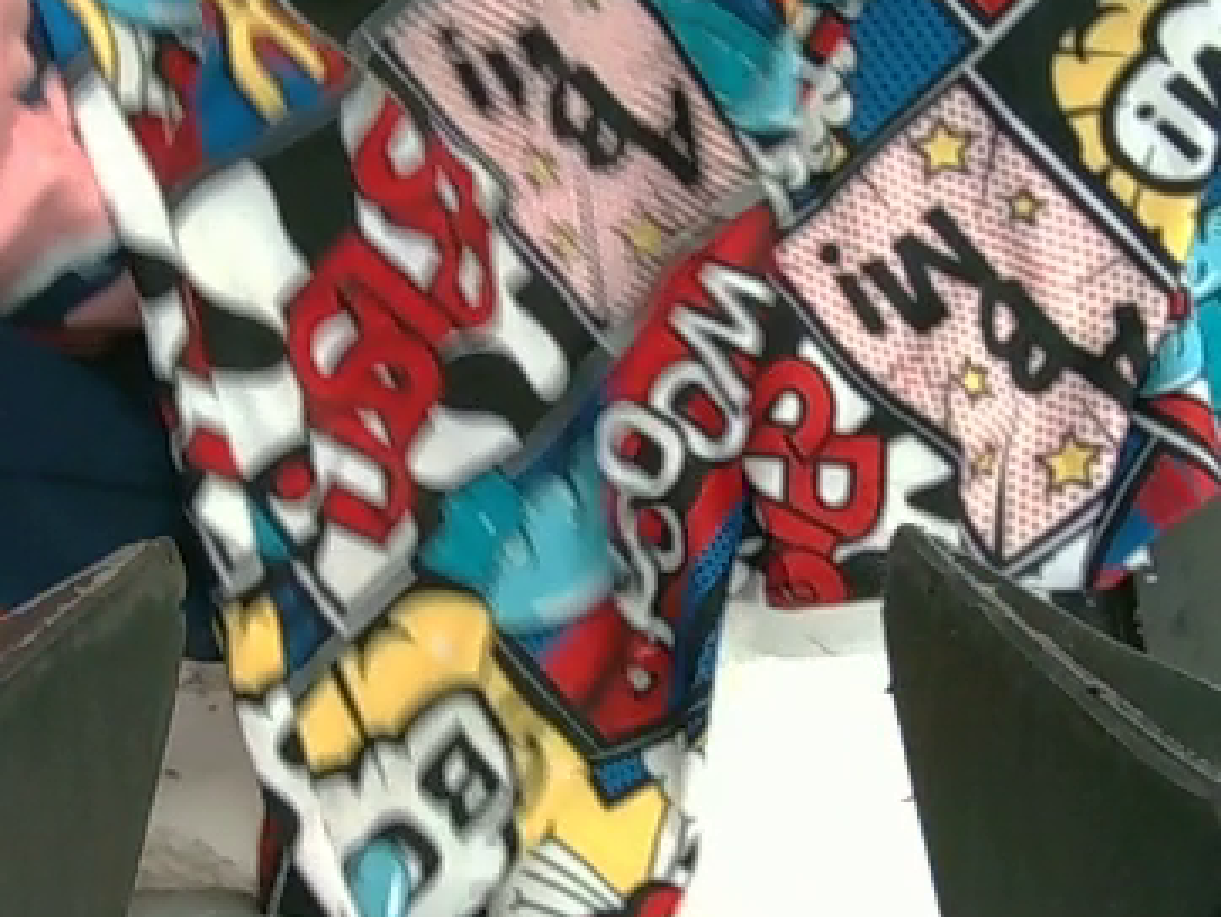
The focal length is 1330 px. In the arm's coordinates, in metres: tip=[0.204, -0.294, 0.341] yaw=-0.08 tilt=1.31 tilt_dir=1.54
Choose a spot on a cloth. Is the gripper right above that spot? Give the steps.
Cloth: at (723, 335)
Going straight down, the gripper lands at: (730, 860)
Gap right in the picture ≈ 0.015 m
Gap up in the picture ≈ 0.142 m
Picture right, in the arm's axes = (cos(yaw), sin(yaw)) = (cos(-0.08), sin(-0.08)) = (0.997, -0.080)
Picture up, in the arm's axes = (-sin(yaw), cos(yaw)) = (0.080, 0.997)
Move = gap right · picture right + gap up · picture up = 0.015 · (0.997, -0.080) + 0.142 · (0.080, 0.997) = (0.026, 0.140) m
Goal = tip + move = (0.204, -0.294) + (0.026, 0.140) = (0.230, -0.154) m
Distance to move = √(0.026² + 0.140²) = 0.142 m
Lined up (within 0.02 m)? 0.142 ≥ 0.02, so no
